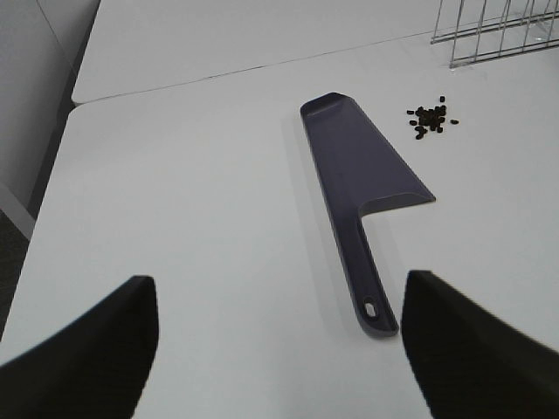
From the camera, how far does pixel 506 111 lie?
20.51 inches

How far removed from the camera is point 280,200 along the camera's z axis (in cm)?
47.3

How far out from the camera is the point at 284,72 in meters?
0.63

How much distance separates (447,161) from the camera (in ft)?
1.57

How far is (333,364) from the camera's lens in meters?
0.35

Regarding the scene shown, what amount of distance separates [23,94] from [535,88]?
2.259ft

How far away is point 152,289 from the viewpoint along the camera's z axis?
11.5 centimetres

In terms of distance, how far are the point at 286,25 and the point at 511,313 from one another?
0.55 m

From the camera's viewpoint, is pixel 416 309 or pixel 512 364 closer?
pixel 512 364

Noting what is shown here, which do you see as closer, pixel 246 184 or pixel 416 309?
pixel 416 309

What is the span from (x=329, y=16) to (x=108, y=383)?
2.369 ft

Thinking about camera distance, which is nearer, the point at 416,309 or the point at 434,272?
the point at 416,309

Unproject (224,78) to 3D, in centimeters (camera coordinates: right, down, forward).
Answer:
(-8.0, -16.7, 64.0)

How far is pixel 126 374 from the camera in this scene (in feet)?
0.32

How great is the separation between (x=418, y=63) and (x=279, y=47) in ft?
0.70

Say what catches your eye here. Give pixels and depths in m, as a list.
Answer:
- white table (191, 200): 0.489 m
- grey dustpan (363, 167): 0.484 m

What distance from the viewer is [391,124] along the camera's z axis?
1.738 ft

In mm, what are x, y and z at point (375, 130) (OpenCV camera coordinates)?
(117, -72, 521)
